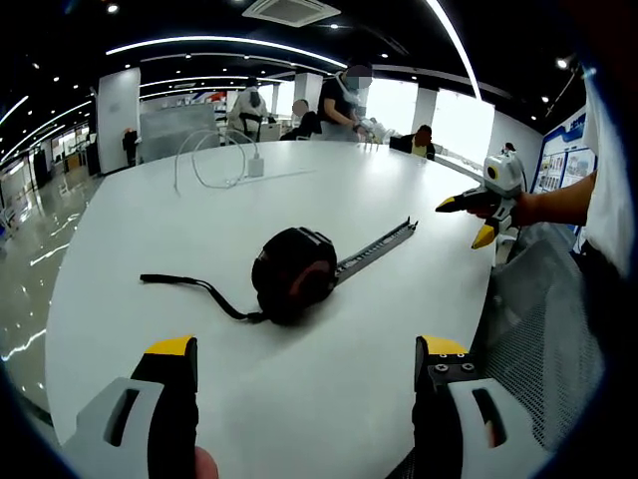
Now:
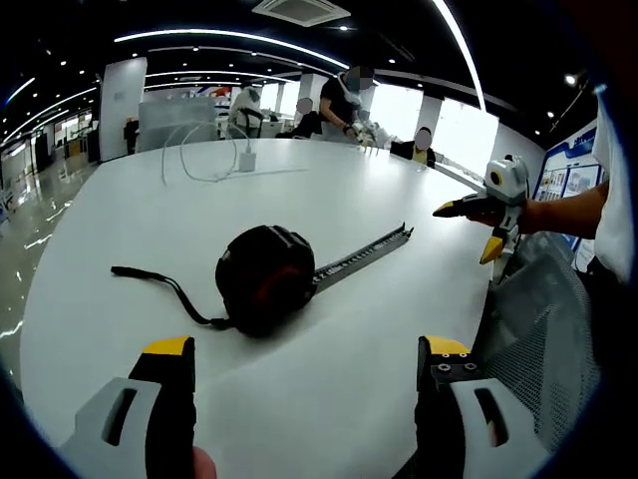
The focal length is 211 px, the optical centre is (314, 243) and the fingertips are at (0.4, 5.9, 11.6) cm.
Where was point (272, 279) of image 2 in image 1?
[304, 274]
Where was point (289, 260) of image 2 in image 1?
[317, 257]
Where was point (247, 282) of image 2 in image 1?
[284, 277]
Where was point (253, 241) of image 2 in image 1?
[286, 242]
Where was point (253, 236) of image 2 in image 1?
[285, 237]
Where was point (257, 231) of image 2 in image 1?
[288, 232]
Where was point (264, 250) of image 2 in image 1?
[297, 249]
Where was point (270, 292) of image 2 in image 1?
[301, 286]
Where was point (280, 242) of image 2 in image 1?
[310, 241]
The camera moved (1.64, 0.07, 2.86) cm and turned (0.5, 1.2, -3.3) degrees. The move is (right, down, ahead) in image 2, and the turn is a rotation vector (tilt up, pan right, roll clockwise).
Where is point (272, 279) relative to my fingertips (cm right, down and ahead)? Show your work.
Same point in image 1: (304, 274)
Lens distortion: small
Corrected for the turn = (304, 274) rotated by (-0.5, -1.2, 3.3) degrees = (298, 275)
Parallax in x = 298 − 272 = 26 px
Pixels from centre = 298 − 314 = -16 px
Depth = (focal length × move right − pixels from centre × move ahead) / parallax = (211 × 1.64 − (-16) × 2.86) / 26 = (346.04 − (-45.76)) / 26 = 391.8 / 26 = 15.1 cm
Right of the camera = (x − centre x) × depth / focal length = (272 − 314) × 15.1 / 211 = -3.0 cm
Down from the camera = (y − centre y) × depth / focal length = (279 − 243) × 15.1 / 211 = 2.6 cm
Offset = (right, down, depth) − fingertips = (-3.0, 2.6, 15.1) − (0.4, 5.9, 11.6) = (-3.4, -3.3, 3.5) cm
Between the fingers? no
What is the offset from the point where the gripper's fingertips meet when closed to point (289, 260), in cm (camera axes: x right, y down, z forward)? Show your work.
Same point in image 1: (317, 257)
Lens distortion: small
Corrected for the turn = (317, 257) rotated by (-0.5, -1.2, 3.3) degrees = (312, 259)
Parallax in x = 312 − 289 = 23 px
Pixels from centre = 312 − 314 = -2 px
Depth = (focal length × move right − pixels from centre × move ahead) / parallax = (211 × 1.64 − (-2) × 2.86) / 23 = (346.04 − (-5.72)) / 23 = 351.76 / 23 = 15.3 cm
Right of the camera = (x − centre x) × depth / focal length = (289 − 314) × 15.3 / 211 = -1.8 cm
Down from the camera = (y − centre y) × depth / focal length = (260 − 243) × 15.3 / 211 = 1.2 cm
Offset = (right, down, depth) − fingertips = (-1.8, 1.2, 15.3) − (0.4, 5.9, 11.6) = (-2.2, -4.7, 3.7) cm
Between the fingers? no
